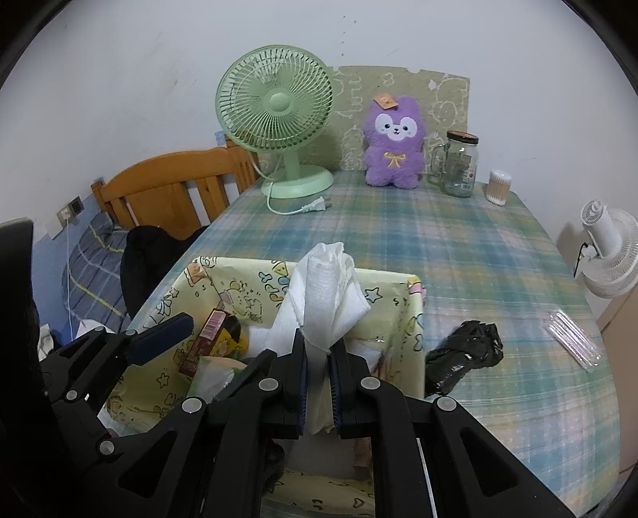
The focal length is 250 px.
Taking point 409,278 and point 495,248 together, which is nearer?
point 409,278

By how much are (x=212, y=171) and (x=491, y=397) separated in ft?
2.622

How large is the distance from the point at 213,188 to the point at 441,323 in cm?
72.1

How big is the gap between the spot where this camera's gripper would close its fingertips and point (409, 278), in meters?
0.081

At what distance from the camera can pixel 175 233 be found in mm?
861

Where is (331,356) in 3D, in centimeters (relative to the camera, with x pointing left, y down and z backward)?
(-0.6, 3.3, -9.6)

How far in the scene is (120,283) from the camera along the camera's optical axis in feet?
2.141

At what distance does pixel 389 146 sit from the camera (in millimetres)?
445

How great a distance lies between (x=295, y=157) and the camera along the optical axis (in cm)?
50.1

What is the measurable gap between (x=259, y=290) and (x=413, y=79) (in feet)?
1.847

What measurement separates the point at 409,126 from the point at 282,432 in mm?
551

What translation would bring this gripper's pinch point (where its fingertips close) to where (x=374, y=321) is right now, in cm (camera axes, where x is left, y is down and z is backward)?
(-4.6, 0.2, -6.6)

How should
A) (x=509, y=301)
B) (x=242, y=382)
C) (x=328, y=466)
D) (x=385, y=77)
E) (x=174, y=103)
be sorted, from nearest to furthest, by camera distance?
(x=242, y=382)
(x=328, y=466)
(x=509, y=301)
(x=385, y=77)
(x=174, y=103)

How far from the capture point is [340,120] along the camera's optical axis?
51.4cm

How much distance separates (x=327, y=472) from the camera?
144 millimetres

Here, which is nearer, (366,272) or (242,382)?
(242,382)

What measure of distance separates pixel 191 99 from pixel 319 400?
0.787 metres

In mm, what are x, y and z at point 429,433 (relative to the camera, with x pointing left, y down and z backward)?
(-36, 52, -61)

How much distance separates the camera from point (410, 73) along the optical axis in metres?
0.387

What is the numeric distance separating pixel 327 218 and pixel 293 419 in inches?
15.18

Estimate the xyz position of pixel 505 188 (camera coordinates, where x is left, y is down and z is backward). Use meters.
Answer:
(-0.415, -0.190, -0.398)

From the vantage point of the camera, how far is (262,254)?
36.5 centimetres

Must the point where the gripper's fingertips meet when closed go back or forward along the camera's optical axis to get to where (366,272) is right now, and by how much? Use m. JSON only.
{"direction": "forward", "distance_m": 0.043}

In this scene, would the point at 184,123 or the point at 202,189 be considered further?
the point at 202,189

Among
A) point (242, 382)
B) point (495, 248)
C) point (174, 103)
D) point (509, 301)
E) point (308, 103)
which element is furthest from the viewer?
point (174, 103)

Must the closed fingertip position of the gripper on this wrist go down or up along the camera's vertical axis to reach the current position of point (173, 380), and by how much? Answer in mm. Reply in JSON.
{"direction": "down", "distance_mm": 53}

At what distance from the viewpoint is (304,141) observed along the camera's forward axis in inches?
16.43
